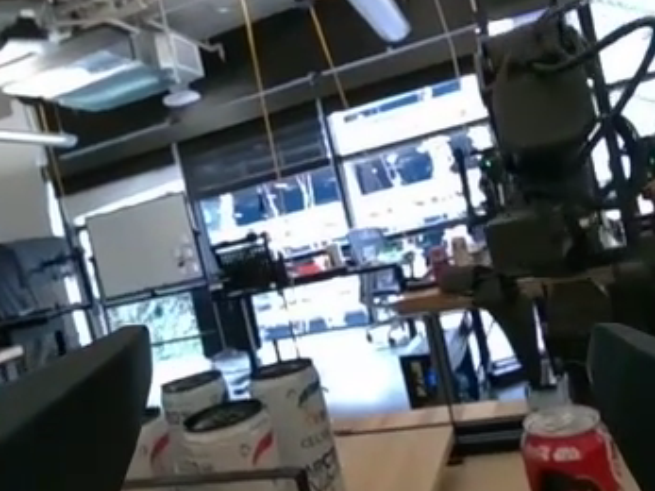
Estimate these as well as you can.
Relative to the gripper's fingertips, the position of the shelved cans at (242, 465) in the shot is lower.
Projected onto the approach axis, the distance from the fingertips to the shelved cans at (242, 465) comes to 21 cm.
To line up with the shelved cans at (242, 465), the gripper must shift left.
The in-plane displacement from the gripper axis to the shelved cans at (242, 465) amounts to 5 cm left and 20 cm down.
